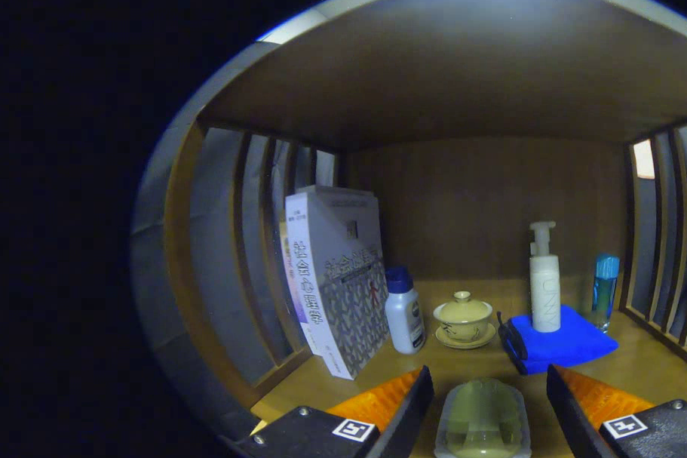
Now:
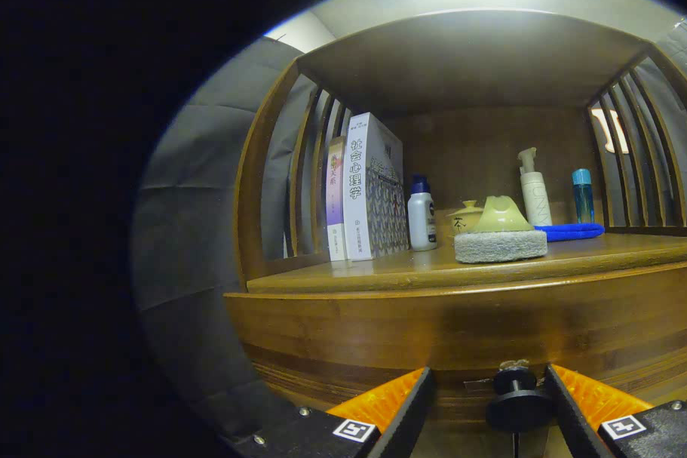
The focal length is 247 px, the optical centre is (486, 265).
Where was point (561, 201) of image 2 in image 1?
[577, 276]
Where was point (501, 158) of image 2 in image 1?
[508, 215]
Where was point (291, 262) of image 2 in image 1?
[276, 376]
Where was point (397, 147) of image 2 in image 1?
[369, 210]
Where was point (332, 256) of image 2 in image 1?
[315, 357]
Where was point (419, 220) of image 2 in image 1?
[400, 327]
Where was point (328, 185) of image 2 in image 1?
[289, 278]
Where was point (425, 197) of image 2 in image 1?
[406, 299]
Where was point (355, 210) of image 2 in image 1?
[321, 336]
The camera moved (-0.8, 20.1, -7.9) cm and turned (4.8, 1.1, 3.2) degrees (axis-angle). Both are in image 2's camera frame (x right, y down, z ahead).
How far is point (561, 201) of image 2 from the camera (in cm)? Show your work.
Same point in image 1: (577, 276)
Lens distortion: too large to triangulate
Depth ≈ 49.9 cm
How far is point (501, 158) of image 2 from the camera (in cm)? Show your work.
Same point in image 1: (508, 215)
Lens distortion: too large to triangulate
Depth ≈ 48.2 cm
